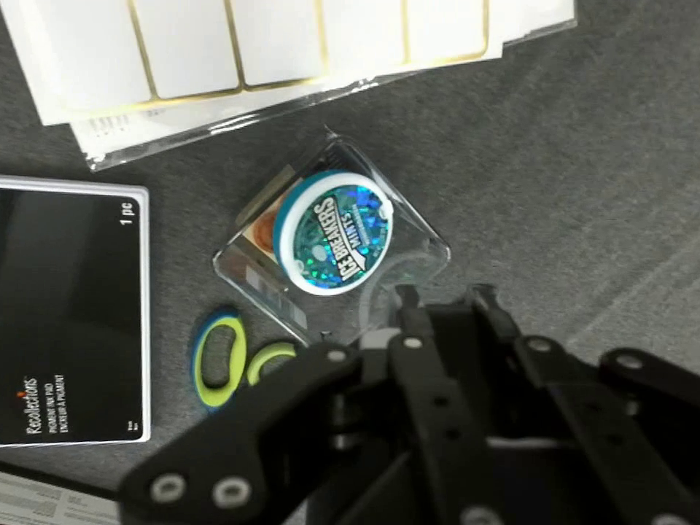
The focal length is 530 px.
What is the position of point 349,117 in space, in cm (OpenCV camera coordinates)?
(0.0, -9.3, 34.4)

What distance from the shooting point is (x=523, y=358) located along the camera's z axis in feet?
0.41

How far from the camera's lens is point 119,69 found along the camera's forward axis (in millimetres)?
305

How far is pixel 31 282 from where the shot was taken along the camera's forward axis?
33.5 centimetres

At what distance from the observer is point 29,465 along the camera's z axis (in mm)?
410

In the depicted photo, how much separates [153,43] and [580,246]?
33.8 cm

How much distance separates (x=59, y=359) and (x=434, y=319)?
306mm

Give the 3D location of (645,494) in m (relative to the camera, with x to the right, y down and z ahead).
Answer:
(0.041, 0.032, 0.073)

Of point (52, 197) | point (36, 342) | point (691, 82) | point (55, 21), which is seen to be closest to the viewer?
point (55, 21)

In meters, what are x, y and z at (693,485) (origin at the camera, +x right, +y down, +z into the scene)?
(0.065, 0.043, 0.101)

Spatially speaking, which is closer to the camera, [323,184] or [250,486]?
[250,486]

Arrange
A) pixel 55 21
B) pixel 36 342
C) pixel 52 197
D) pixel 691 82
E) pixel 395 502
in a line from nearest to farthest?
pixel 395 502 → pixel 55 21 → pixel 52 197 → pixel 36 342 → pixel 691 82

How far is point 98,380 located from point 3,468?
114 millimetres

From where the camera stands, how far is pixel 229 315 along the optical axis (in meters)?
0.37

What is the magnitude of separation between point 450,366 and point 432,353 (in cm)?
1.7

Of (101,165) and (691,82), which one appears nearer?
(101,165)

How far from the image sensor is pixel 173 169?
33.6 cm

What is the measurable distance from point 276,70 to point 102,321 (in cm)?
19.8

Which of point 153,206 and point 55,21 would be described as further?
point 153,206

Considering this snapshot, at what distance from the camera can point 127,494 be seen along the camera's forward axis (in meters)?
0.08

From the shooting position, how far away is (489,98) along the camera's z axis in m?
0.36

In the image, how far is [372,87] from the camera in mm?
339

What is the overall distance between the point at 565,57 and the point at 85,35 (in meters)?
0.30
